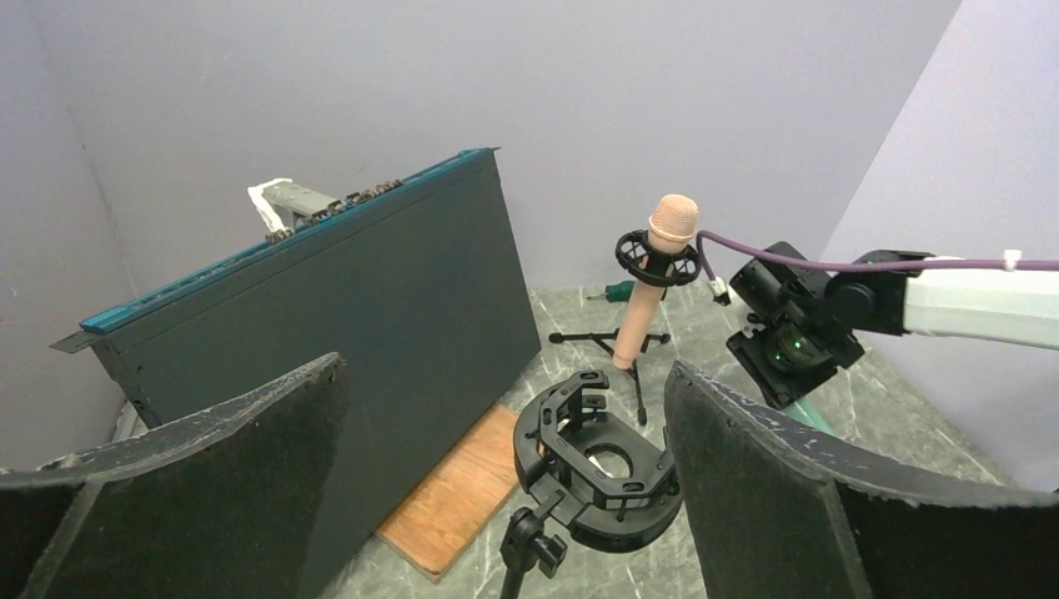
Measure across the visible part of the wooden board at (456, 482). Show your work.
Actual size ~ 8.2 cm
Edges: (437, 466), (492, 513)
Apparent size = sqrt((492 - 437)**2 + (513 - 466)**2) = 72 px
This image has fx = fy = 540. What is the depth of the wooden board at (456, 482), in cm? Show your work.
Distance from the camera = focal length * actual size / apparent size = 540 * 8.2 / 72 = 61.5 cm
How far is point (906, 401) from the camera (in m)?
0.84
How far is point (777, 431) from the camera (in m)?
0.09
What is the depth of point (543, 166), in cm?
81.2
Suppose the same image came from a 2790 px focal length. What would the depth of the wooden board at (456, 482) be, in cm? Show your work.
Distance from the camera = focal length * actual size / apparent size = 2790 * 8.2 / 72 = 317.7 cm
